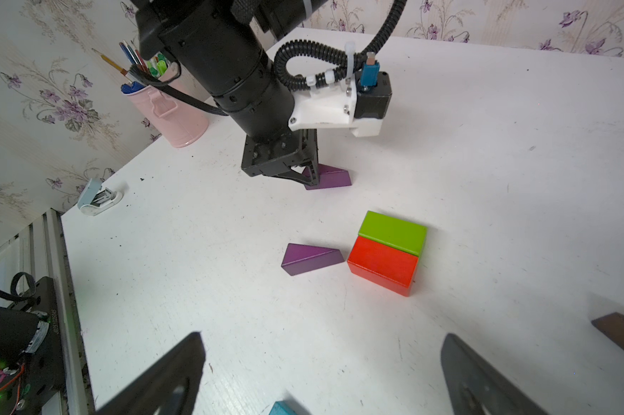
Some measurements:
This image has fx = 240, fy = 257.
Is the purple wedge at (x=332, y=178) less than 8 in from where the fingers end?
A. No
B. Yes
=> A
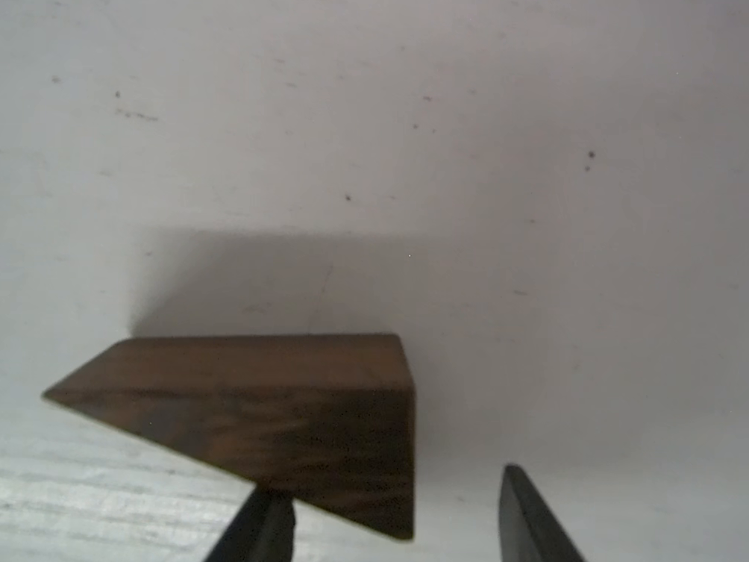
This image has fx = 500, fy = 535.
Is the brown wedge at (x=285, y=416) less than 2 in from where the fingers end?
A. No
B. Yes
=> B
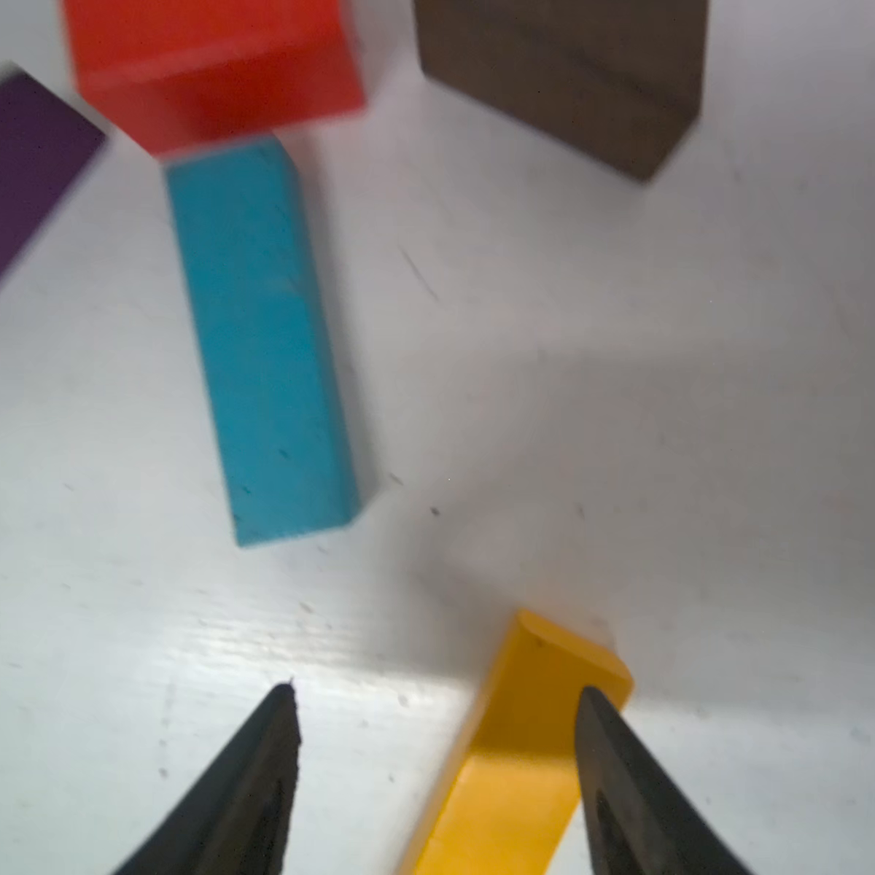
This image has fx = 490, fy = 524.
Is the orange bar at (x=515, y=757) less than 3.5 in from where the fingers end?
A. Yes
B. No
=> A
